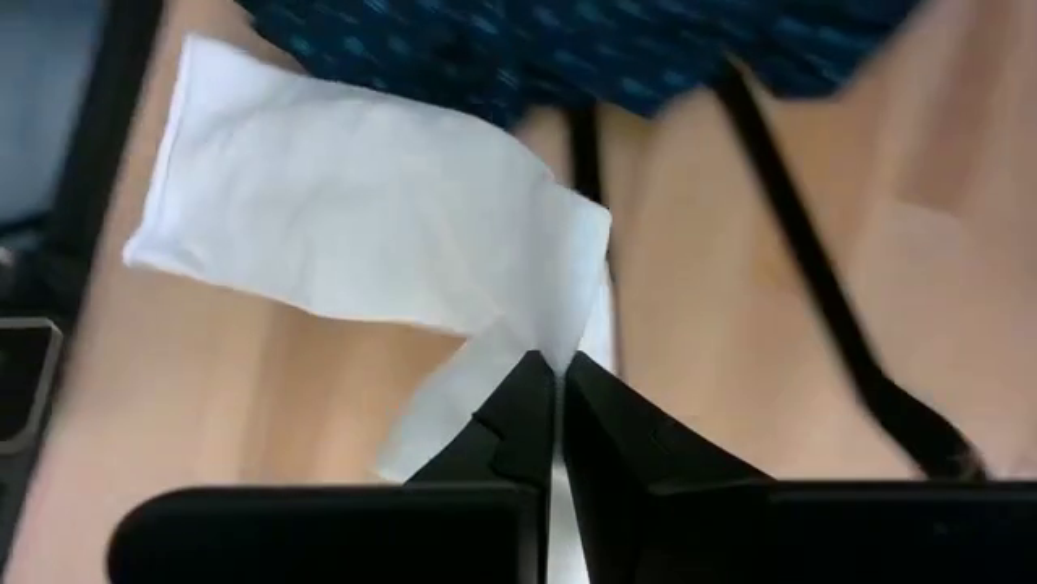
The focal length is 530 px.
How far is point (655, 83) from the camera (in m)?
0.179
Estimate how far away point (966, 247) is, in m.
0.199
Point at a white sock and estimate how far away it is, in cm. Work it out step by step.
Position in the image: (365, 213)
Endpoints: (142, 212), (611, 353)
Size in pixels = sqrt((611 - 142)**2 + (353 - 212)**2) = 490 px
True size ~ 16.4 cm
Depth = focal length * true size / size in pixels = 530 * 16.4 / 490 = 17.7 cm
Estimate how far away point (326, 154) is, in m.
0.168
